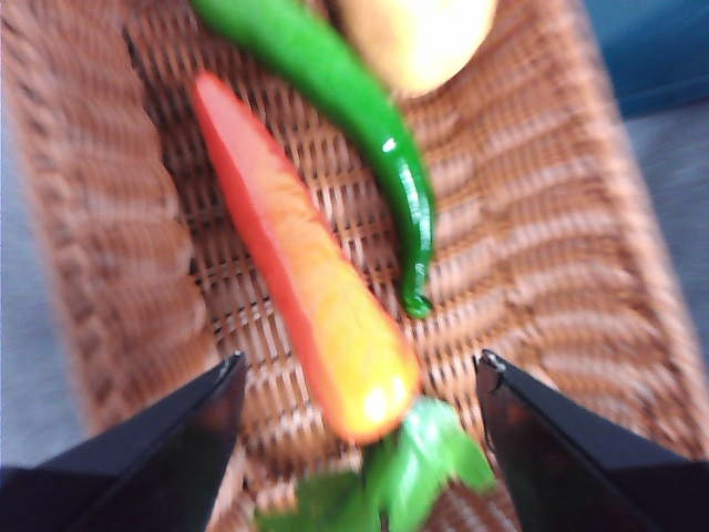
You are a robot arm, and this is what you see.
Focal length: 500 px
end-effector offset to the carrot near [300, 267]: 2 centimetres to the left / 1 centimetre up / 5 centimetres forward
